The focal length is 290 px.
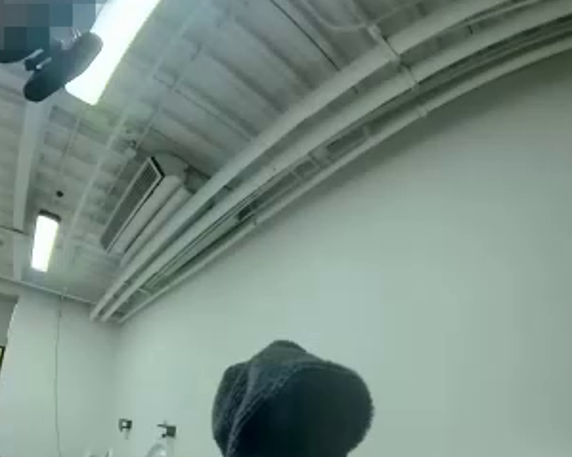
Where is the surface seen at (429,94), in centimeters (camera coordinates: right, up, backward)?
(68.4, 68.2, -138.2)

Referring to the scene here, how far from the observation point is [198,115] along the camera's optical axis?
1.851 meters

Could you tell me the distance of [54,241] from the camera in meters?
2.223

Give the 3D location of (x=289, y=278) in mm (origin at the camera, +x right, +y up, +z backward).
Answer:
(24, -287, -1684)

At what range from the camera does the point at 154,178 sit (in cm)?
189.3

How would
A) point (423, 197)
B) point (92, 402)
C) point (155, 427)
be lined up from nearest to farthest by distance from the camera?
1. point (423, 197)
2. point (155, 427)
3. point (92, 402)

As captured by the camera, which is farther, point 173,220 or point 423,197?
point 173,220

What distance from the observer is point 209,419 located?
5.136 feet

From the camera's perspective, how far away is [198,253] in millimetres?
2567

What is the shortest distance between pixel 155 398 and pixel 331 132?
8.443 ft

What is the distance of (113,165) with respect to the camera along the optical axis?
2076 mm

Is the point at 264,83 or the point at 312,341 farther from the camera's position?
the point at 264,83

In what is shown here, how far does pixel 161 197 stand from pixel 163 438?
191.4 cm

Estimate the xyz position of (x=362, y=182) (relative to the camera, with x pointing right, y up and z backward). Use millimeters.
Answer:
(422, 264, -1659)

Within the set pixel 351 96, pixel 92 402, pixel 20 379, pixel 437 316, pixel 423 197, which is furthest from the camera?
pixel 92 402

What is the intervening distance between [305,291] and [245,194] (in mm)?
728

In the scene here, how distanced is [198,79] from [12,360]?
3.911m

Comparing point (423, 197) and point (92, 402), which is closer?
point (423, 197)

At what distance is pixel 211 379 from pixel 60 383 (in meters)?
2.851

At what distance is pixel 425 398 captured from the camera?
861mm

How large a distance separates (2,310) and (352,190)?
175.92 inches

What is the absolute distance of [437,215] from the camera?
4.063ft

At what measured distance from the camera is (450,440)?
2.371 ft
